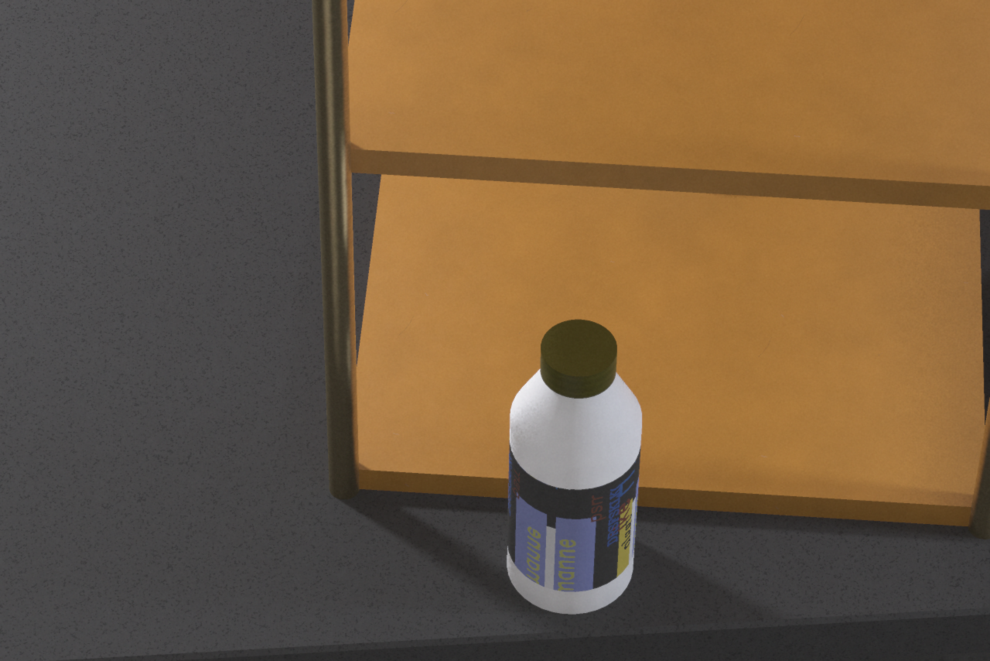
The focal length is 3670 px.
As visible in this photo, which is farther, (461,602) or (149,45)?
(149,45)

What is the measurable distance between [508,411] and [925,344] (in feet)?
0.611

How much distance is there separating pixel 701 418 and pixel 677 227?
0.371 ft

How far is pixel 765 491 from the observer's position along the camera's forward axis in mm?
1543

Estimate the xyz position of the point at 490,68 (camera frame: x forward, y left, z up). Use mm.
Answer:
(1437, 2, 103)

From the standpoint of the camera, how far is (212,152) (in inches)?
66.61

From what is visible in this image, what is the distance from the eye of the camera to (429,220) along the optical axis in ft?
5.402

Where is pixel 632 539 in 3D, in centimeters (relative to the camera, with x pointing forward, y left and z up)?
(150.5, -5.6, -8.6)

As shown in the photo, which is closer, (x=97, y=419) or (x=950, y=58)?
(x=950, y=58)

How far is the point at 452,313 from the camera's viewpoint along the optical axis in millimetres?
1609

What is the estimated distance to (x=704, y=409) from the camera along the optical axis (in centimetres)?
157.3

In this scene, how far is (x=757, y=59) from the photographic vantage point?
144.2 cm

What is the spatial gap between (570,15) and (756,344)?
210mm

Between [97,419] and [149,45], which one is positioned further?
[149,45]

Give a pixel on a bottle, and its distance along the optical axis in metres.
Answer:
[573,474], 1.448 metres

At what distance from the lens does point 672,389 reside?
1581 mm

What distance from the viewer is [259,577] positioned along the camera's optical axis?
1526mm

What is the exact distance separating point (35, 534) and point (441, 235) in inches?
9.22
